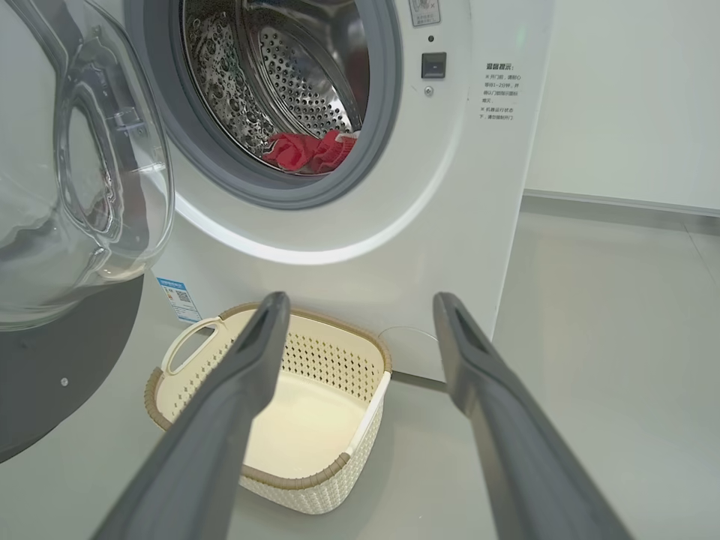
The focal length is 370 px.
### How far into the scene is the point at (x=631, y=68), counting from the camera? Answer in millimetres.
Approx. 692 millimetres.

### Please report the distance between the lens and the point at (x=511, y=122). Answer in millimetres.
Approx. 304 millimetres.

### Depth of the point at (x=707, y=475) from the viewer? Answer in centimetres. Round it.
Approx. 45 centimetres.

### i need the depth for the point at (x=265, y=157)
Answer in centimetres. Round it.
Approx. 51 centimetres.

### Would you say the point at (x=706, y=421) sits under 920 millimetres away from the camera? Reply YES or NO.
YES.

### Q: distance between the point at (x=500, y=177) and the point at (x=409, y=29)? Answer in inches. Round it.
Approx. 6 inches.

